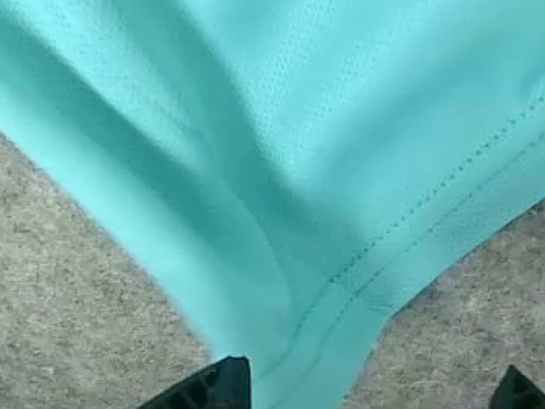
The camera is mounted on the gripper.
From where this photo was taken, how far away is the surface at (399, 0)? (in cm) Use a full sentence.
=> The camera is separated from the surface at (399, 0) by 15.1 centimeters.
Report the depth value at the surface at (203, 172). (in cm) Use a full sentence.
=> In this image, the depth of the surface at (203, 172) is roughly 17.3 centimeters.
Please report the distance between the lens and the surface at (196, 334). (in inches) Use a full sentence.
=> The range from the camera to the surface at (196, 334) is 7.6 inches.
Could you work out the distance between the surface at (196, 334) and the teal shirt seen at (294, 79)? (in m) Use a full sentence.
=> The Euclidean distance from the surface at (196, 334) to the teal shirt seen at (294, 79) measures 0.076 meters.
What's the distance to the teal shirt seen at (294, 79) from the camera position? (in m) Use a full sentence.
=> Relative to the camera, the teal shirt seen at (294, 79) sits at a depth of 0.161 meters.
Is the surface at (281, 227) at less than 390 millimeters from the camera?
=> Yes.
